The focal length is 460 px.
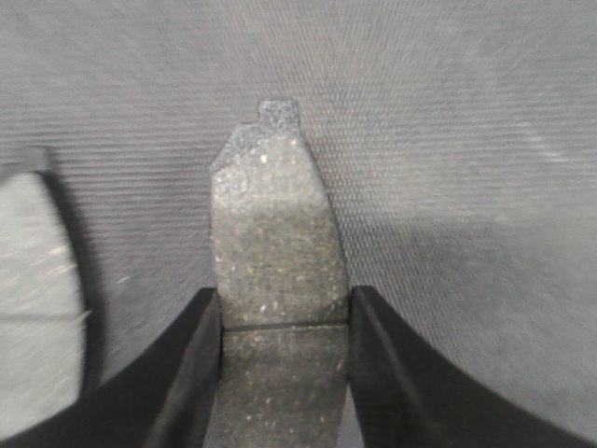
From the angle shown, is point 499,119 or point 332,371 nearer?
point 332,371

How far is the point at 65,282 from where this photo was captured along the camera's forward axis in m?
0.154

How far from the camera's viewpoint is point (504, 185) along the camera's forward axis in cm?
16.1

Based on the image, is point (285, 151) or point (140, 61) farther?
point (140, 61)

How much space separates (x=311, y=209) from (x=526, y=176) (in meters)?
0.090

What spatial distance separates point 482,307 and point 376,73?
0.300 ft

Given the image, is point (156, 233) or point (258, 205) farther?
point (156, 233)

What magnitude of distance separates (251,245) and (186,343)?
0.034 m

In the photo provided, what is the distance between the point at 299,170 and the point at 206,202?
2.28 inches

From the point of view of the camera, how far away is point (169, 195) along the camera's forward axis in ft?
0.535

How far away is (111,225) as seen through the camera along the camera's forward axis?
0.165 meters

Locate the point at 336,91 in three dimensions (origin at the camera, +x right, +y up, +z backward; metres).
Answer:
(0.017, 0.039, -0.158)

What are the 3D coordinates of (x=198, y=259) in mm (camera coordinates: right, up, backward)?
(-32, -20, -166)

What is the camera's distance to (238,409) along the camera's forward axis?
107 millimetres

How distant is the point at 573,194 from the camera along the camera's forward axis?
16.1 cm

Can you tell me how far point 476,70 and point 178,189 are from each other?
110mm

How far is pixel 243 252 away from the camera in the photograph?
11.2 centimetres

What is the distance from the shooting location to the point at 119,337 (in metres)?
0.171

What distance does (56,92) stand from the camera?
0.159 meters

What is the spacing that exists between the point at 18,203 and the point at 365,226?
0.382 feet

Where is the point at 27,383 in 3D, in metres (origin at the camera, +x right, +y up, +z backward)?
(-0.090, -0.061, -0.160)
